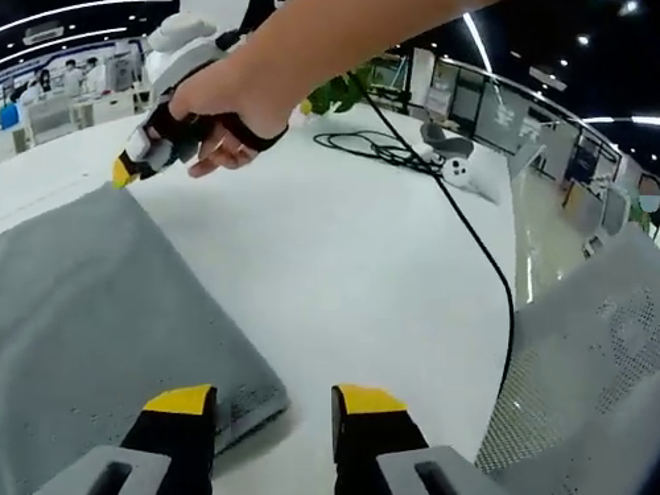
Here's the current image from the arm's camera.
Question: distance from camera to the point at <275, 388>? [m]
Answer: 0.129 metres.

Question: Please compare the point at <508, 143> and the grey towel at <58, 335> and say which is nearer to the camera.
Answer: It's the grey towel at <58, 335>.

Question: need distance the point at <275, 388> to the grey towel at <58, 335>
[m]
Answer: Just about 0.162 metres.

